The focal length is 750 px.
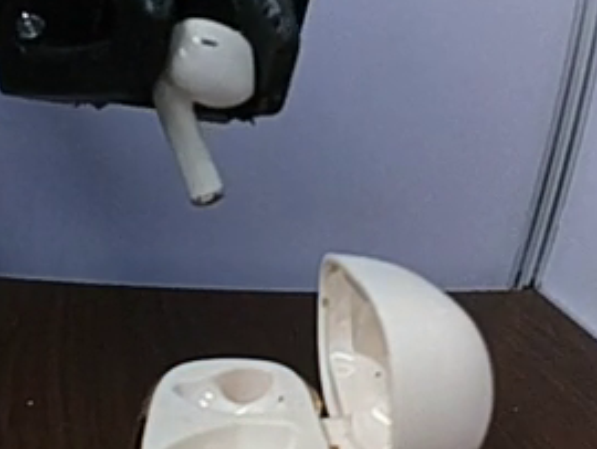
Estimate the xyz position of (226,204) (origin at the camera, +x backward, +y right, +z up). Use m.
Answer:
(-0.801, -0.077, 0.021)

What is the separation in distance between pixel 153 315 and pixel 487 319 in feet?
1.207

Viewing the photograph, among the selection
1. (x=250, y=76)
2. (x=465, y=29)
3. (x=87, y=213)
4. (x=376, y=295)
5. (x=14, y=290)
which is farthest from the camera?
(x=465, y=29)

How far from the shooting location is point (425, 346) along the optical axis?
0.080m

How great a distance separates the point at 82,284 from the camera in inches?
28.48

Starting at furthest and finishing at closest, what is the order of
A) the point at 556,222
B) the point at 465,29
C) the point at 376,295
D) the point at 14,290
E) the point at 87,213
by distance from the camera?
the point at 556,222 > the point at 465,29 > the point at 87,213 > the point at 14,290 > the point at 376,295

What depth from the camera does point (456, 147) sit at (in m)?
0.873

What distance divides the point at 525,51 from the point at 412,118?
16.7 cm

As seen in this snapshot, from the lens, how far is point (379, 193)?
0.860 metres

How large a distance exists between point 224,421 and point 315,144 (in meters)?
0.736

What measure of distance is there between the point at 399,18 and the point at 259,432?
2.477ft

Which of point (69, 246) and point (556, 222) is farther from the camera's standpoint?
point (556, 222)

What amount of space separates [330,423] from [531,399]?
63.6 centimetres

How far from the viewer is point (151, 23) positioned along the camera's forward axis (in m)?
0.116

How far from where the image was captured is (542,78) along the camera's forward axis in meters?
0.880

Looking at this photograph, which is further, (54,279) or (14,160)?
(54,279)

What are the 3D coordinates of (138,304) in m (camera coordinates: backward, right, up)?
(-0.712, -0.153, -0.078)

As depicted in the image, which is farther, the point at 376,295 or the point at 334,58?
the point at 334,58

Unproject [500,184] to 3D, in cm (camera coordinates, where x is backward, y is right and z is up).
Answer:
(-91.7, 25.3, 4.5)

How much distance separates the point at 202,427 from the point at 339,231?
2.567ft

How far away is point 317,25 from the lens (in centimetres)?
75.8

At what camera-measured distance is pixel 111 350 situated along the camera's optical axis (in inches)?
24.66

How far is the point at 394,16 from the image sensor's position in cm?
78.3
